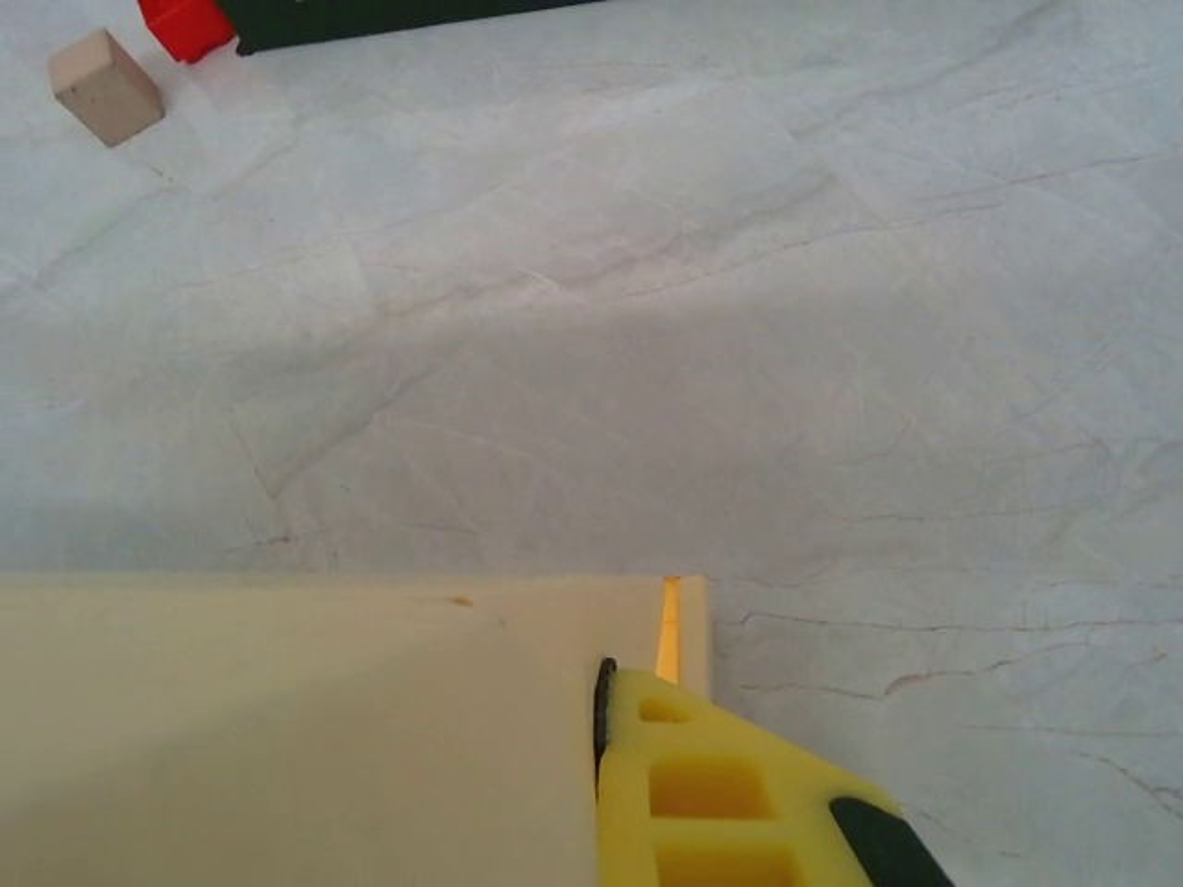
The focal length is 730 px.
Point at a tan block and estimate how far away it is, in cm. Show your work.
Pixel: (97, 78)
Endpoints: (76, 115), (134, 61)
Size in pixels = sqrt((134 - 76)**2 + (115 - 61)**2) = 79 px
Actual size ~ 3.5 cm
Distance = focal length * actual size / size in pixels = 730 * 3.5 / 79 = 32.3 cm
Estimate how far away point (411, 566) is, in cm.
20.6
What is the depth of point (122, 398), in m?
0.263
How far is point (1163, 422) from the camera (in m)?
0.172
